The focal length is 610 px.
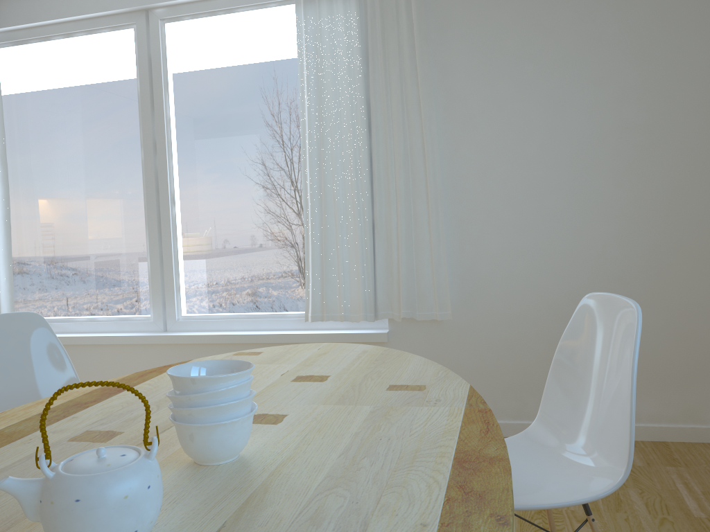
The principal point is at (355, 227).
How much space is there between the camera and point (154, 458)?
820mm

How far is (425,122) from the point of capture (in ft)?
10.2

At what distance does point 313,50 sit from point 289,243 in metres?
1.07

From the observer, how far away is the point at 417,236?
3138 mm

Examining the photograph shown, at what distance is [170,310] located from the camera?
3.64 metres

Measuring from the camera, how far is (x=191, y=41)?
3.61m

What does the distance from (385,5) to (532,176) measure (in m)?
1.15

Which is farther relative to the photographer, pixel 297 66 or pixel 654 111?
pixel 297 66

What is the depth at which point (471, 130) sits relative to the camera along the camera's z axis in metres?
3.13

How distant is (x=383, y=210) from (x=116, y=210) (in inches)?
67.1

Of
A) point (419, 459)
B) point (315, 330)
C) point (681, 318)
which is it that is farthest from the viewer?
point (315, 330)

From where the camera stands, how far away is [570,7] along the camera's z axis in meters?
3.01

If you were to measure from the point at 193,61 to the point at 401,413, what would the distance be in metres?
2.90

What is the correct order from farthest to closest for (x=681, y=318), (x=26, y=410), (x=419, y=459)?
(x=681, y=318)
(x=26, y=410)
(x=419, y=459)

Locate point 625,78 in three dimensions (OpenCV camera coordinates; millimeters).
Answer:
(1300, -716, 2953)

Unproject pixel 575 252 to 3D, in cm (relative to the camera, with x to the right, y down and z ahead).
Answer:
(108, 12, 302)

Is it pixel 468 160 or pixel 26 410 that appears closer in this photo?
pixel 26 410

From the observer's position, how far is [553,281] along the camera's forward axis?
3050 millimetres

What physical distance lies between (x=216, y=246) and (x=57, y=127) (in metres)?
1.31

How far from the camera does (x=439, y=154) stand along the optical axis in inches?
125

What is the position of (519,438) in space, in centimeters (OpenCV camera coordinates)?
(47, 61, 177)

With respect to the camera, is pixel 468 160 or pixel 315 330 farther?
pixel 315 330

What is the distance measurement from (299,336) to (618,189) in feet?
5.88
